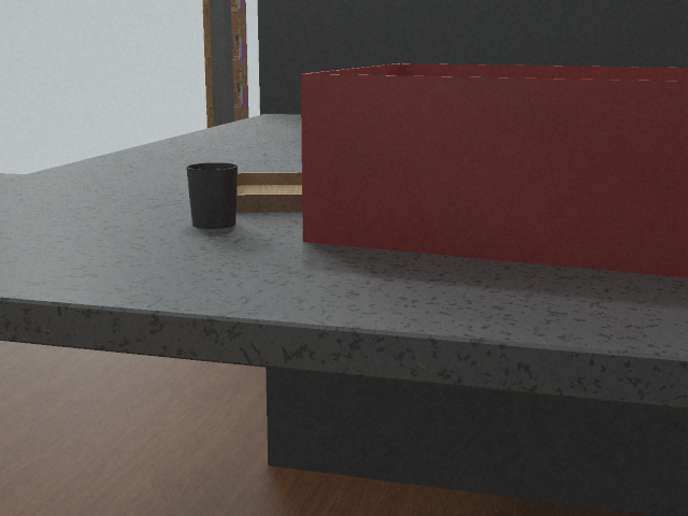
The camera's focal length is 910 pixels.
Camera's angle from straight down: 76°
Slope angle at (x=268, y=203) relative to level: 90°
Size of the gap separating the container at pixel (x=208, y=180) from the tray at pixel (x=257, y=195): 0.038 metres
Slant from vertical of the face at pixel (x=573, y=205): 0°
